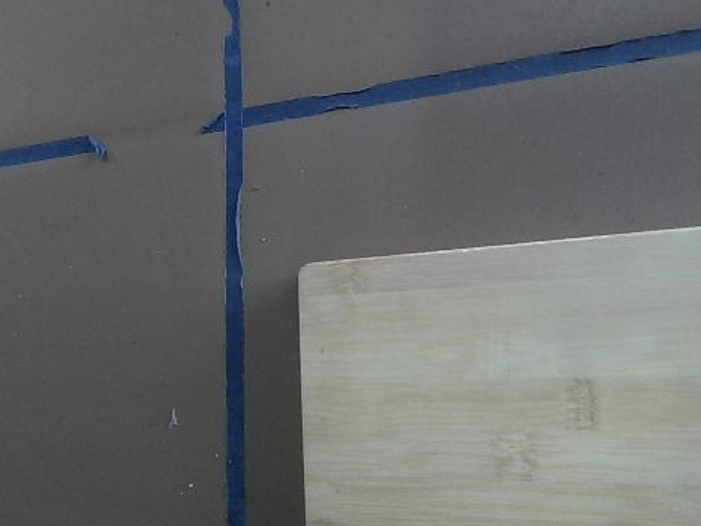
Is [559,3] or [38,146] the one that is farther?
[38,146]

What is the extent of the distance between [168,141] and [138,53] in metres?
0.058

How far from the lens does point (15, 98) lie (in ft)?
1.343

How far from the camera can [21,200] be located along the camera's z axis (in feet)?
1.305

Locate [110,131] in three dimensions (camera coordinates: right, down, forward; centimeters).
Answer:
(-13.3, -7.3, 38.1)

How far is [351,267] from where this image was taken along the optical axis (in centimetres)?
30.7

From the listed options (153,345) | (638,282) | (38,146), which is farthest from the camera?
(38,146)

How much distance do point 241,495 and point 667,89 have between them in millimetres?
259

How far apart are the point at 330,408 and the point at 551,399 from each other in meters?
0.093

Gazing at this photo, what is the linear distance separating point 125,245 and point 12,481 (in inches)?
5.55

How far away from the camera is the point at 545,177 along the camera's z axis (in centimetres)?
29.6

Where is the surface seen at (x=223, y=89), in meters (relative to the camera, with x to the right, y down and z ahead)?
(-0.066, -0.091, 0.359)

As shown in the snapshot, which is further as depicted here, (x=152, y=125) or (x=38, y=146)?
(x=38, y=146)

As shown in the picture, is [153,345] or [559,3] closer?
[559,3]

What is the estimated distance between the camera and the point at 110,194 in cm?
37.6

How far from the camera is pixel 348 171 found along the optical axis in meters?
0.328

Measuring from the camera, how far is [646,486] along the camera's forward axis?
258mm

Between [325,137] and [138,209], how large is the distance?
0.111 m

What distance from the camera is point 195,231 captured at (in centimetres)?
35.4

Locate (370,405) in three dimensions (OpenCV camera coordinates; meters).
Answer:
(0.009, 0.060, 0.296)

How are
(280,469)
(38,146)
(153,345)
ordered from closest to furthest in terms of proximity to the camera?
(280,469) → (153,345) → (38,146)

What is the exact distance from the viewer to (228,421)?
1.097 feet

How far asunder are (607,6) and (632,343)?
0.474 ft
